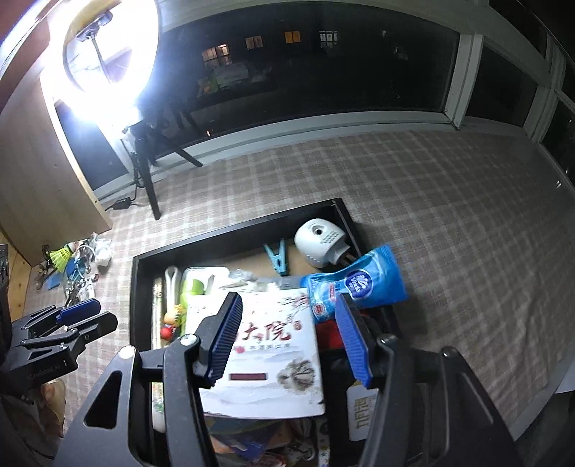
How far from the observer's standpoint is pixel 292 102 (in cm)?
42.1

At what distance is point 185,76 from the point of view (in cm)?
30.7

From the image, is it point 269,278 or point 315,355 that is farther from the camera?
point 269,278

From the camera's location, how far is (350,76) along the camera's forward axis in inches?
14.91

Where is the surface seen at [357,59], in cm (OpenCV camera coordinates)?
(14.7, -38.6, 34.4)

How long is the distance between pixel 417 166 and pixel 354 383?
1.319ft

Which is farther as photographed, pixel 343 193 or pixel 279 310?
pixel 343 193

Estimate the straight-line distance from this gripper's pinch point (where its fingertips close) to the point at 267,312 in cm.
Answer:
6.8

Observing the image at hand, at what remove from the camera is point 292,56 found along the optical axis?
0.330 metres

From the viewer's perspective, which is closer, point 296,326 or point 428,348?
point 296,326

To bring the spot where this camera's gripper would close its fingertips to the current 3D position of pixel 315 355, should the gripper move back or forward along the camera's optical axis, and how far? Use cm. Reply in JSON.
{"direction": "forward", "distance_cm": 3.3}

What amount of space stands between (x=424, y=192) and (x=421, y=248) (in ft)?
0.401

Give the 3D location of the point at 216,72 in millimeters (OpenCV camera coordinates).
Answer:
(-142, -324, 325)

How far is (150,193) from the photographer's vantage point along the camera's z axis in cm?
34.1

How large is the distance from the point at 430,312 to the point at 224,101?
52.2cm

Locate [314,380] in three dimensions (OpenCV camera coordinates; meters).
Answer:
(0.020, 0.112, 0.149)

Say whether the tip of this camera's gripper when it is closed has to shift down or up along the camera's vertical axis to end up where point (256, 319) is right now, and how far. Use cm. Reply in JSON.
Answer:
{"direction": "down", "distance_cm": 3.4}

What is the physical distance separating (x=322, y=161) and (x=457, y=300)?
333 mm

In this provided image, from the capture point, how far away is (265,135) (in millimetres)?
445

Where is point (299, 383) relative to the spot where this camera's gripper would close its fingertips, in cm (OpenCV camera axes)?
(0.8, 7.7, 1.8)

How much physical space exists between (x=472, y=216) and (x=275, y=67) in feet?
1.559

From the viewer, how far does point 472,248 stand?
0.274 metres

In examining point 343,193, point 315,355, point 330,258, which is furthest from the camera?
point 343,193

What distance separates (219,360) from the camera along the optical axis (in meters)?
0.074

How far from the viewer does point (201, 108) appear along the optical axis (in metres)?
0.383

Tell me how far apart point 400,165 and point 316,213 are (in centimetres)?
23.3

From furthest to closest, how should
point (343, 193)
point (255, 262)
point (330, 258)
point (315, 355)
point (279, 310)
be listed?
point (343, 193), point (255, 262), point (330, 258), point (279, 310), point (315, 355)
